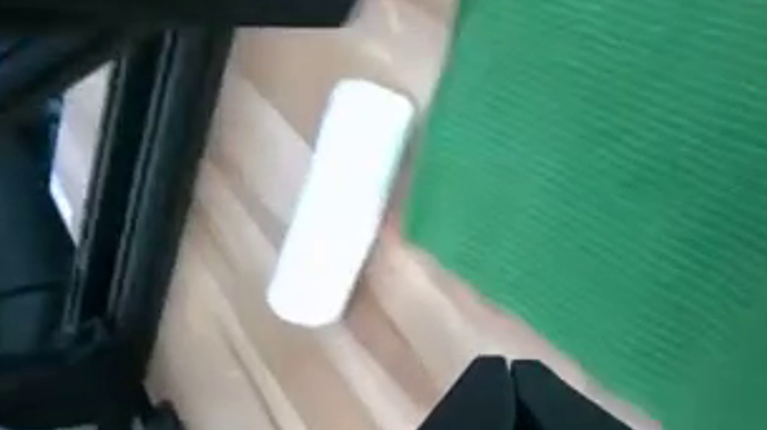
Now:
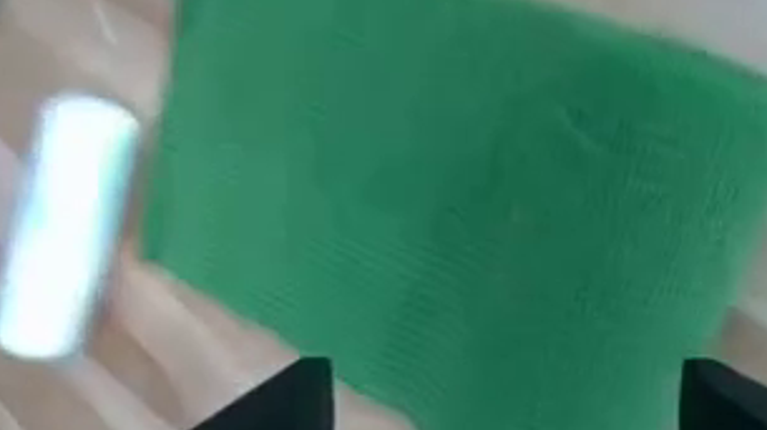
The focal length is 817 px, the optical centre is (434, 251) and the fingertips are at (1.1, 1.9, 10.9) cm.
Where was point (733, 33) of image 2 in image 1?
out of view
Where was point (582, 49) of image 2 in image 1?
out of view
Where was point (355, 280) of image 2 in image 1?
[611, 270]
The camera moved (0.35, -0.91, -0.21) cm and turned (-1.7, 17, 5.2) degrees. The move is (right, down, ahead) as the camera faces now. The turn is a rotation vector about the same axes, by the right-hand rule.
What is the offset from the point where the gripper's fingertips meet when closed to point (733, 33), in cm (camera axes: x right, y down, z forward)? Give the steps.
In image 1: out of view, so can't triangulate
Depth by eye ≈ 15.1 cm
Right of the camera = (x - centre x) × depth / focal length = (733 - 434) × 15.1 / 817 = 5.5 cm
Down from the camera = (y - centre y) × depth / focal length = (33 - 251) × 15.1 / 817 = -4.0 cm
From the fingertips = (right, down, depth) - fingertips = (5.5, -4.0, 15.1) - (1.1, 1.9, 10.9) = (4.4, -5.9, 4.2) cm
Would closing now pinch that exact spot? no
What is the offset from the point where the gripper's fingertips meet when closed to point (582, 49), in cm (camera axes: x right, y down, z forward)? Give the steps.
In image 1: out of view, so can't triangulate
Depth by eye ≈ 16.1 cm
Right of the camera = (x - centre x) × depth / focal length = (582 - 434) × 16.1 / 817 = 2.9 cm
Down from the camera = (y - centre y) × depth / focal length = (49 - 251) × 16.1 / 817 = -4.0 cm
From the fingertips = (right, down, depth) - fingertips = (2.9, -4.0, 16.1) - (1.1, 1.9, 10.9) = (1.8, -5.9, 5.2) cm
Would closing now pinch that exact spot? no
